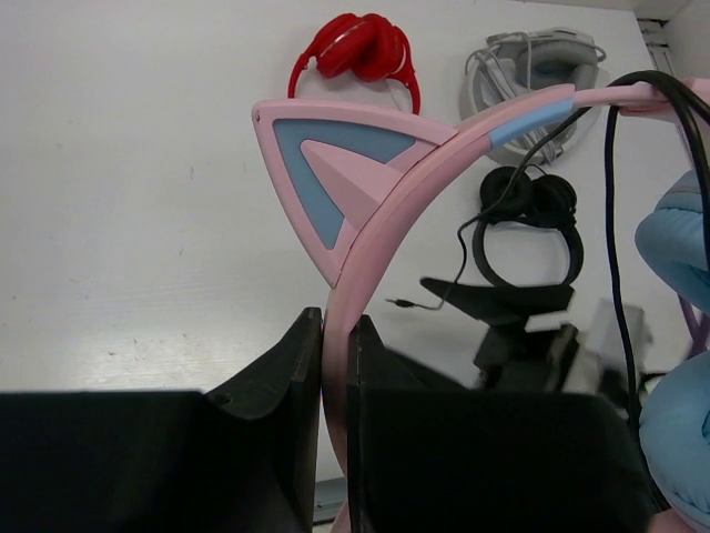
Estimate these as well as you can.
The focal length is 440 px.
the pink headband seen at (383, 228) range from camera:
4.5in.
